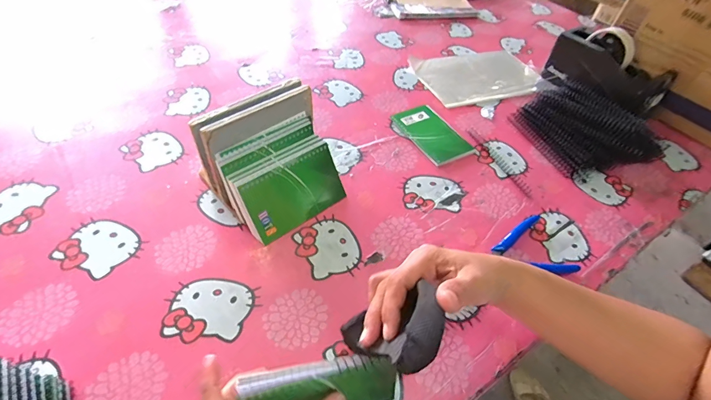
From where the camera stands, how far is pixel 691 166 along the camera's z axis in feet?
2.003

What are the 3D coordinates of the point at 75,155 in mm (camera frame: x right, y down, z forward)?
(-390, -62, 513)

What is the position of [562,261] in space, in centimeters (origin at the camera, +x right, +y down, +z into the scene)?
(26.0, 7.7, 46.2)

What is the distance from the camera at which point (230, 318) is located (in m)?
0.384

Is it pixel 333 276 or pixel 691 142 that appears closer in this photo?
pixel 333 276

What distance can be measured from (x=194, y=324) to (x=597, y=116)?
637mm

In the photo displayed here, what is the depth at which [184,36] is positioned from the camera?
76.0cm

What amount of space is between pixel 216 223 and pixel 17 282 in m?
0.207

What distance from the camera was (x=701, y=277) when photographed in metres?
1.402

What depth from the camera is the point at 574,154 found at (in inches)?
22.69

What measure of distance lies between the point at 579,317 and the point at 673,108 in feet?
1.859

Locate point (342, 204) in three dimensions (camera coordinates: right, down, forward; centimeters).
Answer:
(-1.8, 0.6, 49.7)

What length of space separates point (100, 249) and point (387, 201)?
0.353m

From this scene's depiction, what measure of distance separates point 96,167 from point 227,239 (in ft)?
0.744

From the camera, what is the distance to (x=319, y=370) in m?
0.290

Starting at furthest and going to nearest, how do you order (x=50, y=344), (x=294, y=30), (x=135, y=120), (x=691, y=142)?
1. (x=294, y=30)
2. (x=691, y=142)
3. (x=135, y=120)
4. (x=50, y=344)

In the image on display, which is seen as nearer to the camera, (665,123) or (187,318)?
(187,318)

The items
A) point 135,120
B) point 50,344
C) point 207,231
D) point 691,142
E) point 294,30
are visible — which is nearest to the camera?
point 50,344

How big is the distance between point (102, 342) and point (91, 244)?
126 mm

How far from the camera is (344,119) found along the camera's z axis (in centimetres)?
61.7

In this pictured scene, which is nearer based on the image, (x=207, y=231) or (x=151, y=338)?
(x=151, y=338)

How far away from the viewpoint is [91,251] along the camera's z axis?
0.422m

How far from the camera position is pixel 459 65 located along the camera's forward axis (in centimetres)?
77.0
